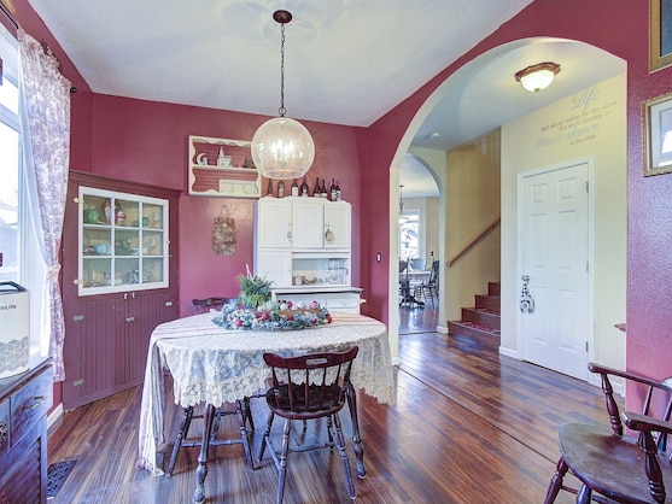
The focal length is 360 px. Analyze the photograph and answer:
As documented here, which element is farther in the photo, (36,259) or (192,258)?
(192,258)

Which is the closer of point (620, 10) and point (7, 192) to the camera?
point (620, 10)

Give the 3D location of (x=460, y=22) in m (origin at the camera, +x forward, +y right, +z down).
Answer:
(2.58, 0.87, -1.61)

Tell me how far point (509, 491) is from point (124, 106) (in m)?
4.59

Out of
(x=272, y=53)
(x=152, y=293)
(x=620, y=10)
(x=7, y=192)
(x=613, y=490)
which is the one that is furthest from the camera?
(x=152, y=293)

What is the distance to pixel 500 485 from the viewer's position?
80.3 inches

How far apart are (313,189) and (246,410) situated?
9.17 feet

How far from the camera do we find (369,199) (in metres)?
4.65

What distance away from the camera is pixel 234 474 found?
6.89ft

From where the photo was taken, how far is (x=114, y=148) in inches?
147

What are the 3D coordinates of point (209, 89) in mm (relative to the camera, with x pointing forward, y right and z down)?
(3612, -1272, -1626)

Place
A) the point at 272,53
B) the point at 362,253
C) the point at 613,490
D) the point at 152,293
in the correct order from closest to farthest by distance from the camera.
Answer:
the point at 613,490 → the point at 272,53 → the point at 152,293 → the point at 362,253

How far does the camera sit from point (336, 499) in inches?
74.8

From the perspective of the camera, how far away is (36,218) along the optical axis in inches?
94.2

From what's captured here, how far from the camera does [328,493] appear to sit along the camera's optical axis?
1.95 metres

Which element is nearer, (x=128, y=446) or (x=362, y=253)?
(x=128, y=446)

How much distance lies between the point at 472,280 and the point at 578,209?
225 cm

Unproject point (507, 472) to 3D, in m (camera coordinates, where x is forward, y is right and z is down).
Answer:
(2.16, 1.00, 1.29)

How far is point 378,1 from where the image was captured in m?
2.34

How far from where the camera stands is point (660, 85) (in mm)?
1618

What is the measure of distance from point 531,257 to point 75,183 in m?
4.66

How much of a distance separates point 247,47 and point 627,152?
2.61 meters

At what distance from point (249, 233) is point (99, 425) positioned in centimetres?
232
